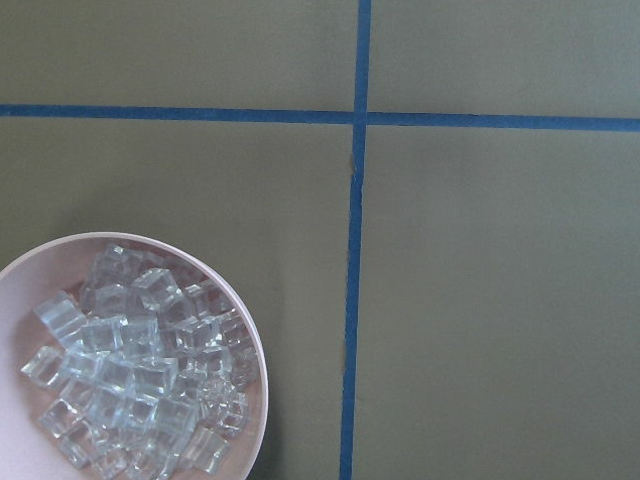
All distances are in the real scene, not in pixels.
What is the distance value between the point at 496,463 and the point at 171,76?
40.9cm

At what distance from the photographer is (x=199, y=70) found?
37.7 centimetres

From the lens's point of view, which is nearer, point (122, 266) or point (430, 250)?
point (122, 266)

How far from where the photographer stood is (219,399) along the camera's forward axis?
328 mm

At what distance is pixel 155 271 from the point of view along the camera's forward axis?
0.318 meters

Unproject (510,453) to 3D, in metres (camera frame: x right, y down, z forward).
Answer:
(0.154, 0.172, 0.375)

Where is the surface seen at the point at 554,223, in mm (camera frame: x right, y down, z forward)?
(185, -13, 367)

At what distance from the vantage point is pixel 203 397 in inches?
12.82

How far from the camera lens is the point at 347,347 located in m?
0.379

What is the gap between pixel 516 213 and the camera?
369 mm

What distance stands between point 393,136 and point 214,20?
17.2 cm

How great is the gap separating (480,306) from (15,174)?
0.397m

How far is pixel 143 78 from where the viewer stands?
1.246ft

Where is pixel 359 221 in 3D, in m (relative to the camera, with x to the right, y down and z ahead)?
(0.032, -0.015, 0.375)

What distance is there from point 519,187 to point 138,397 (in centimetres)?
32.4

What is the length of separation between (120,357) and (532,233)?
0.321m

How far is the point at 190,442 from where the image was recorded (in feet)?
1.096

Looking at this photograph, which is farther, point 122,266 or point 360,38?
point 360,38

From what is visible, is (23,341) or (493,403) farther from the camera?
(493,403)

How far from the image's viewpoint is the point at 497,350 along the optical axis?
1.224ft

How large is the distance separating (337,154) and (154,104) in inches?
6.08
